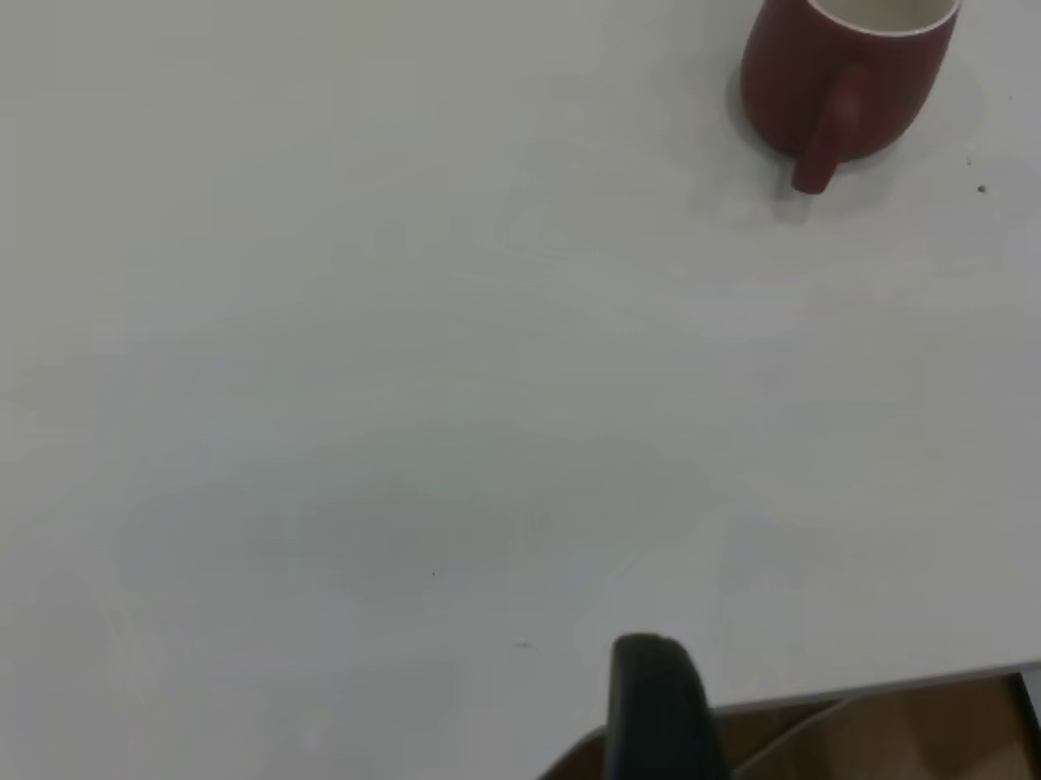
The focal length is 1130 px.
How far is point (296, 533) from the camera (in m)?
0.487
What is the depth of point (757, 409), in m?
0.517
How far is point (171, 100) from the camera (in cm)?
58.7
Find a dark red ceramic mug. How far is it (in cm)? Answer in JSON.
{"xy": [838, 73], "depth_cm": 51.3}
